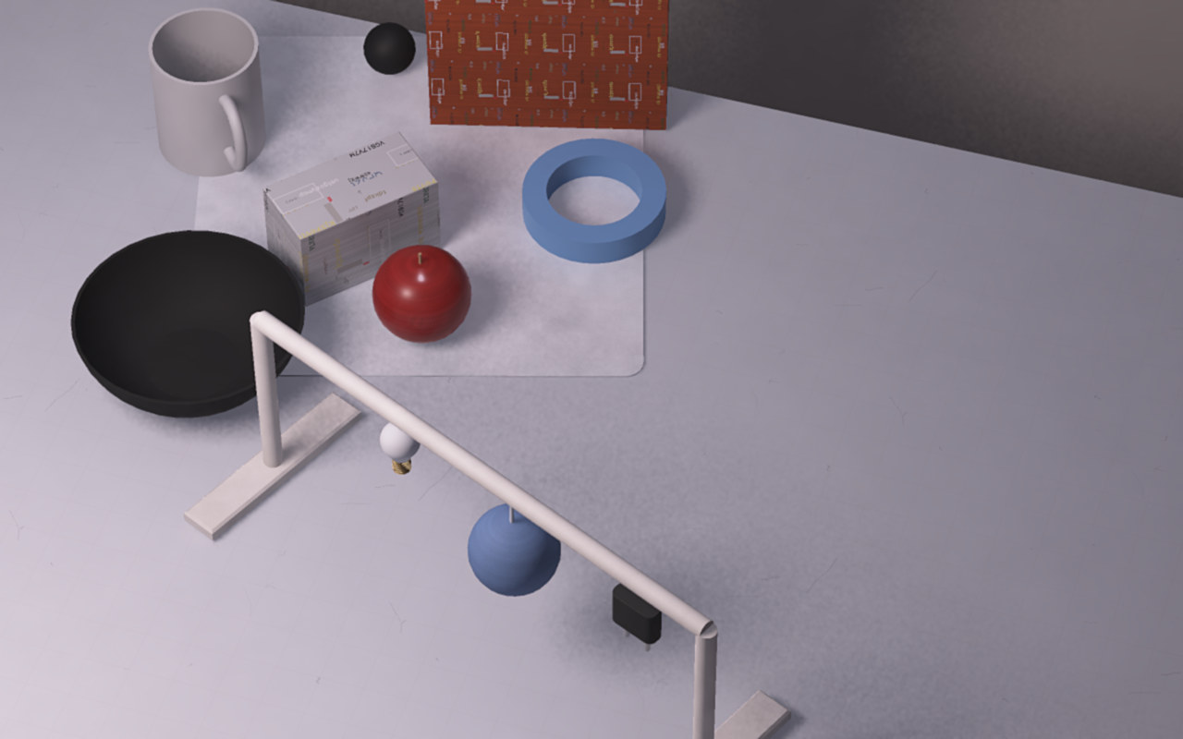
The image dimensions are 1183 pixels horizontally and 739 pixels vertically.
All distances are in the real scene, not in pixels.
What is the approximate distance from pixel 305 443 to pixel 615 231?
0.312m

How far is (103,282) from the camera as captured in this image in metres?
3.315

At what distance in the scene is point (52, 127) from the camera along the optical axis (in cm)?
349.0

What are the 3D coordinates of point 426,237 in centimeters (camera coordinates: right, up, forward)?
(-12.9, 10.3, 337.9)

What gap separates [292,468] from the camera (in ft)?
10.637

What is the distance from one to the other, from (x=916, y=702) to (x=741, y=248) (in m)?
0.459

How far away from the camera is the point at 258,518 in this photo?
3.223 meters

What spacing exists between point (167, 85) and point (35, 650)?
498 mm

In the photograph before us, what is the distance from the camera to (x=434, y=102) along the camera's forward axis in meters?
3.469

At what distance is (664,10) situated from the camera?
3.382 meters

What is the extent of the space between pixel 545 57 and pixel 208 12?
0.888 ft

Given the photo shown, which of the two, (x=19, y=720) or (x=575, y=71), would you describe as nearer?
(x=19, y=720)

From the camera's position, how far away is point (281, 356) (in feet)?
10.801

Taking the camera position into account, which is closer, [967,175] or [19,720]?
[19,720]

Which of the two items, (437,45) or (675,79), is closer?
(437,45)

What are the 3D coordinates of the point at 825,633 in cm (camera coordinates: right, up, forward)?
(17.1, -19.3, 315.0)

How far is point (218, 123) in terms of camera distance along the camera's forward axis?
3407 millimetres
